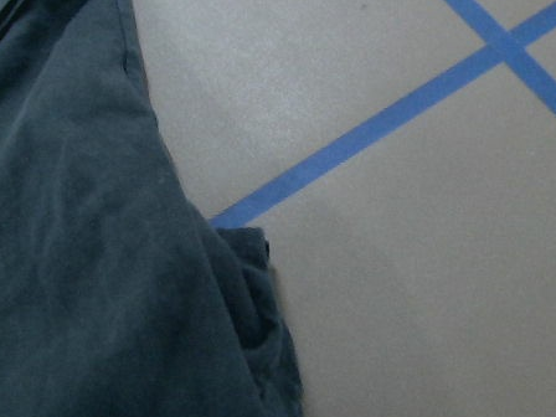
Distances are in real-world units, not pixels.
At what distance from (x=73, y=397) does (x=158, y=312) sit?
0.114 ft

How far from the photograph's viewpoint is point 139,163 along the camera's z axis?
0.673ft

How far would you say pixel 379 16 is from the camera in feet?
0.835

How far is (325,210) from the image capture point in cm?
22.5

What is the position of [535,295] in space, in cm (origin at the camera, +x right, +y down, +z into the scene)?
(9.0, 3.1, 20.5)

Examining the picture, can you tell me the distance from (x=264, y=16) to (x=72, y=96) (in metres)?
0.095

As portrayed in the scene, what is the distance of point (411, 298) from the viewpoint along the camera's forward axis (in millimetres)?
210

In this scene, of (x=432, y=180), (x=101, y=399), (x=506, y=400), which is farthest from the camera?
(x=432, y=180)

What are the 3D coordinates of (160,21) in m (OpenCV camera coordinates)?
(-0.055, -0.088, 0.269)

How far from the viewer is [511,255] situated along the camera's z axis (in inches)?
8.32

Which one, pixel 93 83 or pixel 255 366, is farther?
pixel 93 83

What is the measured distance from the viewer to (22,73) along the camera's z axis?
9.74 inches

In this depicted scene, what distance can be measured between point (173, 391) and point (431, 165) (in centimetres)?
12.9

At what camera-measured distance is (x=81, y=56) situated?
0.772 feet

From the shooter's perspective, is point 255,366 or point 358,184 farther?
point 358,184

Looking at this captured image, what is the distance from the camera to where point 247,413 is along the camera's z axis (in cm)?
16.8

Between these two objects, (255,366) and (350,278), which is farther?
(350,278)

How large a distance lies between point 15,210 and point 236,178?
0.086 m

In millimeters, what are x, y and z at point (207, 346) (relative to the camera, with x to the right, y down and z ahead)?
(-21, 42, 173)

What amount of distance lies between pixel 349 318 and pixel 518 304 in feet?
0.192

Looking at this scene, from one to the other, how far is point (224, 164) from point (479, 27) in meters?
0.122

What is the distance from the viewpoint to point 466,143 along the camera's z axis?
0.750 feet

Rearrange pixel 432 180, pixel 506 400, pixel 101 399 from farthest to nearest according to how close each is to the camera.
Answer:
1. pixel 432 180
2. pixel 506 400
3. pixel 101 399
